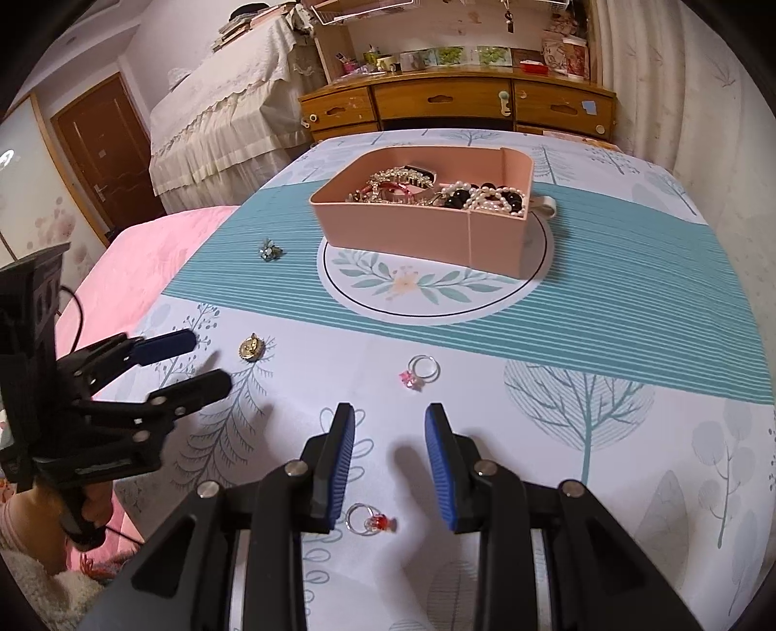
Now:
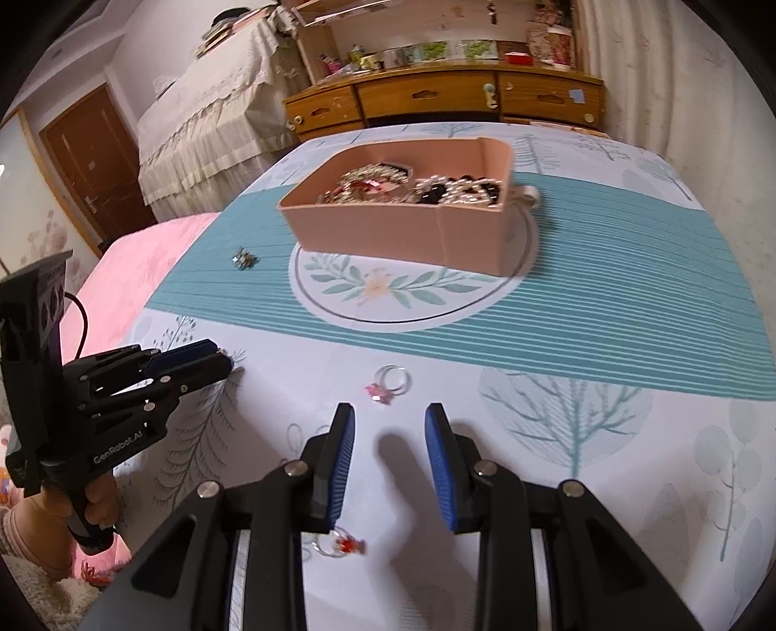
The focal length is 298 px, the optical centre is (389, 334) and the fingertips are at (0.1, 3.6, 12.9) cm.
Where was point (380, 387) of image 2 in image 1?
[412, 375]
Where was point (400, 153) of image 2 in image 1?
[424, 157]
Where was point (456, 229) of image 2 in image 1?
[481, 234]
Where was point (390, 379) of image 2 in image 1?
[420, 368]
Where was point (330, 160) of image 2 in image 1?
[357, 160]
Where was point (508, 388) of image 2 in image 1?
[528, 379]
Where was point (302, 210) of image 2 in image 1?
[332, 207]
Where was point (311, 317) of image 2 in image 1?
[341, 309]
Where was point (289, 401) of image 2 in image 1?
[321, 387]
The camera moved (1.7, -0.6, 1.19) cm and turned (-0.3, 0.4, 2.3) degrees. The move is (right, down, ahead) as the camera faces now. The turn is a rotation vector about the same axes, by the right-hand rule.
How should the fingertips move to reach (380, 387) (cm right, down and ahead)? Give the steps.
Match in image 1: (412, 375)
Lens distortion: small
With the camera's turn undone = (412, 375) rotated by (0.3, -0.4, -2.3) degrees = (411, 372)
Shift in x = 411 - 380 = 31 px
Pixels from centre = 411 - 389 = 22 px
Depth = (focal length * move right - pixels from centre * move ahead) / shift = (298 * 1.7 - 22 * 1.19) / 31 = (506.6 - 26.18) / 31 = 480.42 / 31 = 15.5 cm
Right of the camera = (x - centre x) * depth / focal length = (380 - 389) * 15.5 / 298 = -0.5 cm
Down from the camera = (y - centre y) * depth / focal length = (387 - 334) * 15.5 / 298 = 2.8 cm
Offset = (right, down, depth) - fingertips = (-0.5, 2.8, 15.5) - (0.1, 3.6, 12.9) = (-0.6, -0.8, 2.6) cm
Between the fingers? no
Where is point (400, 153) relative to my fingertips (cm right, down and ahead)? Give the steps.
Match in image 1: (424, 157)
Lens distortion: too large to triangulate
Depth ~ 25.4 cm
Right of the camera ~ 1.1 cm
Down from the camera ~ -17.9 cm
Offset = (right, down, depth) - fingertips = (1.1, -17.9, 25.4) - (0.1, 3.6, 12.9) = (1.0, -21.5, 12.5) cm
Between the fingers? no
